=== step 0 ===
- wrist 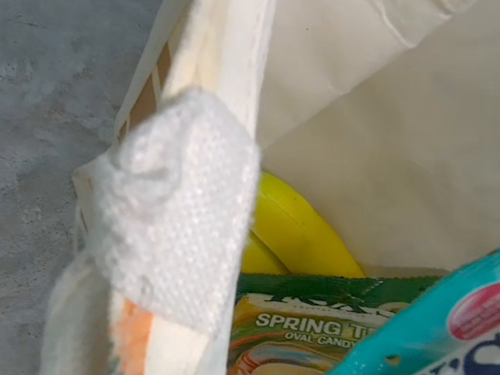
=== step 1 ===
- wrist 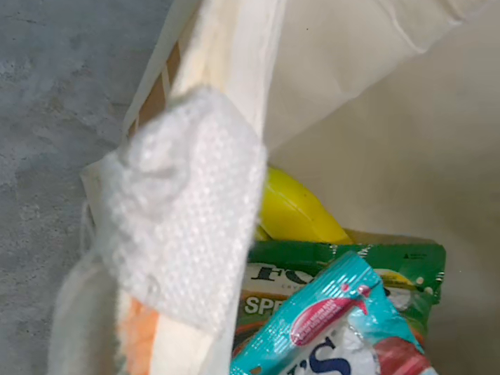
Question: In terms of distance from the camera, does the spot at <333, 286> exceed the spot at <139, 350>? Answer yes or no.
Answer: yes

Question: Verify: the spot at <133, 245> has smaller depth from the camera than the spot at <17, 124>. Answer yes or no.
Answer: yes

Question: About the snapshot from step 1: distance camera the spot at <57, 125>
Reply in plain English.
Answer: The distance between the lens and the spot at <57, 125> is 14.3 in.

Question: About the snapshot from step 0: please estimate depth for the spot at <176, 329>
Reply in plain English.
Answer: Judging by eye, the spot at <176, 329> is 2.7 in from the camera.

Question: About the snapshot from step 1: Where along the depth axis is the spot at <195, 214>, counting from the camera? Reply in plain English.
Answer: The spot at <195, 214> appears at a camera distance of 2.8 in.

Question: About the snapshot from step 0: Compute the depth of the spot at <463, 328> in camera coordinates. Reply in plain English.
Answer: The camera is separated from the spot at <463, 328> by 5.6 in.

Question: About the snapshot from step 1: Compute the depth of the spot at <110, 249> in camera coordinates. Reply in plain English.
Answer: The spot at <110, 249> appears at a camera distance of 2.6 in.

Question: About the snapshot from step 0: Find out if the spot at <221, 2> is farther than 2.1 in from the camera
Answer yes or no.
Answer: yes

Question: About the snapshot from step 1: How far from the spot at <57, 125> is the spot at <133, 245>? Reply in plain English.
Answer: A string stretched from the spot at <133, 245> to the spot at <57, 125> would measure 13.0 in.

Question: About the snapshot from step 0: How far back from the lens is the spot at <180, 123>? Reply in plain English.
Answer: The estimated depth of the spot at <180, 123> from the camera is 2.8 in.

